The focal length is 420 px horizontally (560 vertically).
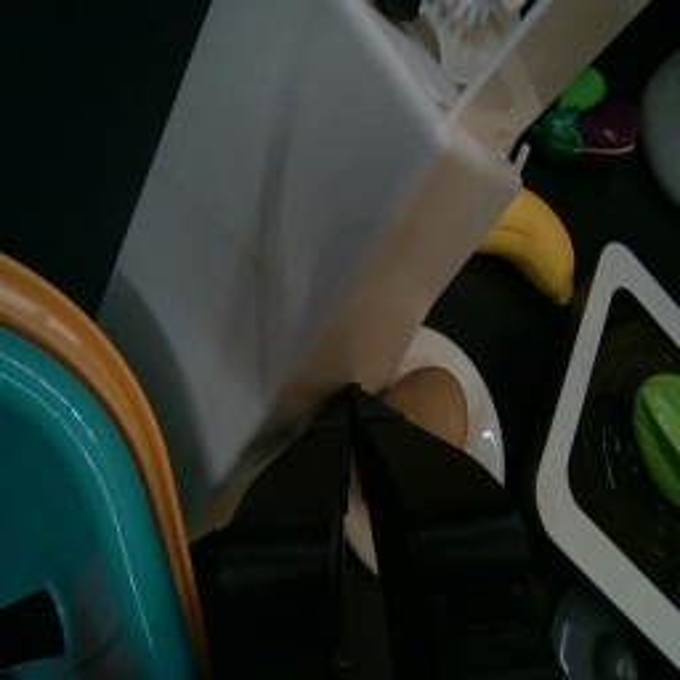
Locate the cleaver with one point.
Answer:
(317, 213)

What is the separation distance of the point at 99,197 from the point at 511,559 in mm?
198

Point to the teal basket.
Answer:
(81, 532)

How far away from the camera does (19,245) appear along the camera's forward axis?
0.175 m

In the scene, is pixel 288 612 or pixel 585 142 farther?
pixel 585 142

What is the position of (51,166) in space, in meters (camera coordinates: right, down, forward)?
(-0.129, -0.059, 0.184)

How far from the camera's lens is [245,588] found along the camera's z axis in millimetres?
69

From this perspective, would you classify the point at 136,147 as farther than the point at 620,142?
No

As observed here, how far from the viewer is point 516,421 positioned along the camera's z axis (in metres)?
0.238

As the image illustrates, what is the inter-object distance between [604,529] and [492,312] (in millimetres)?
104

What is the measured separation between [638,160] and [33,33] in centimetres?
38.8

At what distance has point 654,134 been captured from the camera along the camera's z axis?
31.2cm

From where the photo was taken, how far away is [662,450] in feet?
0.695

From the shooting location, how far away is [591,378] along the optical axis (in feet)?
0.758

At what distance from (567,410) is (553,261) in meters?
0.067

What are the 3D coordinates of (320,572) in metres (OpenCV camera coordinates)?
(-0.004, 0.029, 0.070)

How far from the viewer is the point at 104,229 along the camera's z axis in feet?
0.612

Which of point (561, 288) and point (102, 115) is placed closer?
point (102, 115)

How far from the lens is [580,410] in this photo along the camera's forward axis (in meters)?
0.225
